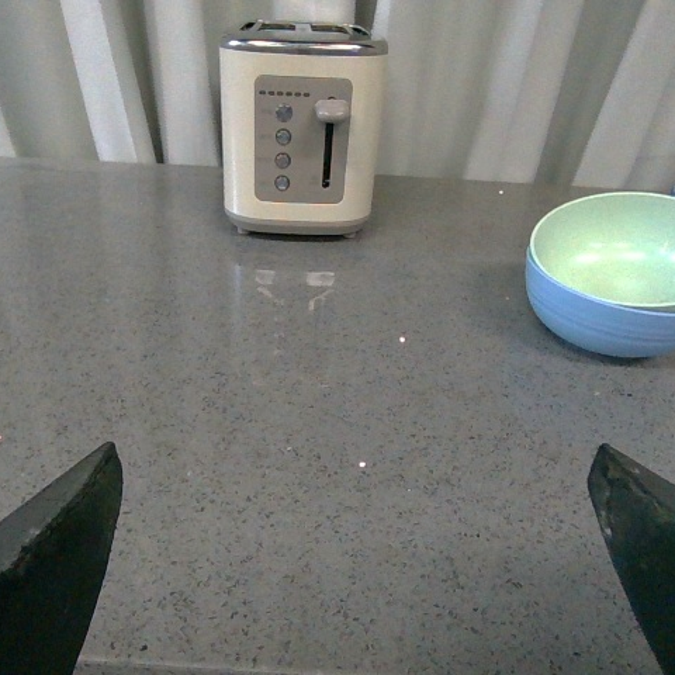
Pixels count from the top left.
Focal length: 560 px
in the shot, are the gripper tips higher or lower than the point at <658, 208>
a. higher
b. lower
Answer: b
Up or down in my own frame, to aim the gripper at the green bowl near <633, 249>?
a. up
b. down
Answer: b
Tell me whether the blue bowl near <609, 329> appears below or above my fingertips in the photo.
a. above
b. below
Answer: a
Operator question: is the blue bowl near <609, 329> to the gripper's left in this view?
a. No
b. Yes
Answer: a
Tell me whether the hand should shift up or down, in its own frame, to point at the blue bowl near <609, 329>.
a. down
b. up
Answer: a
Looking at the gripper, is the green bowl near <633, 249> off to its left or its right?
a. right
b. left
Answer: a
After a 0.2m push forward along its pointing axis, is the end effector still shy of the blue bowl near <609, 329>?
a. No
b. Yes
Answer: b
